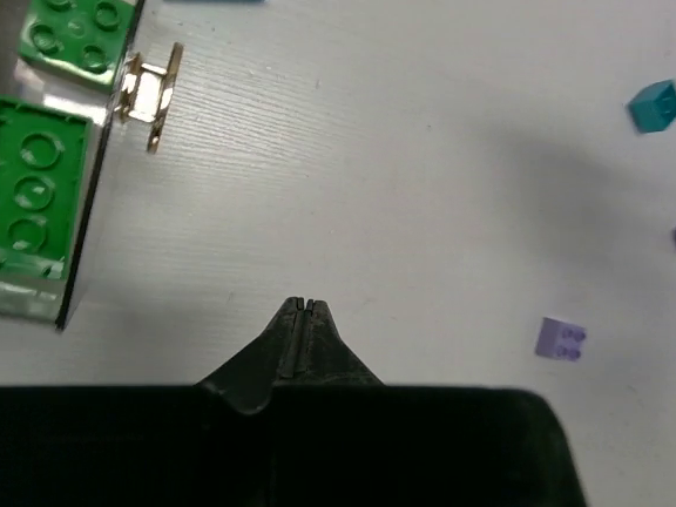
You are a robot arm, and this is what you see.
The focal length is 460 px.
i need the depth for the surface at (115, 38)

Depth: 168 mm.

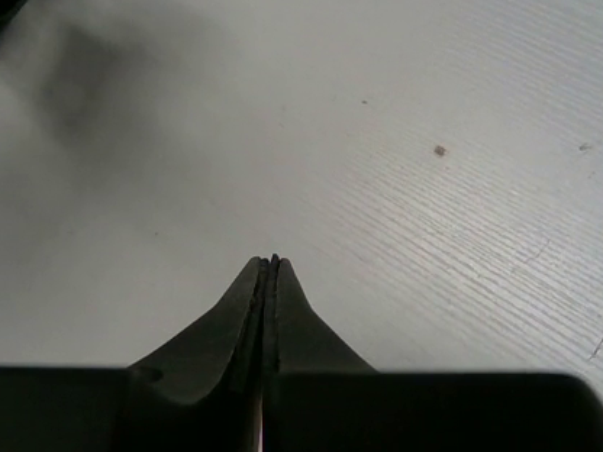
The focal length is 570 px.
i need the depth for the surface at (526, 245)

Depth: 293 mm.

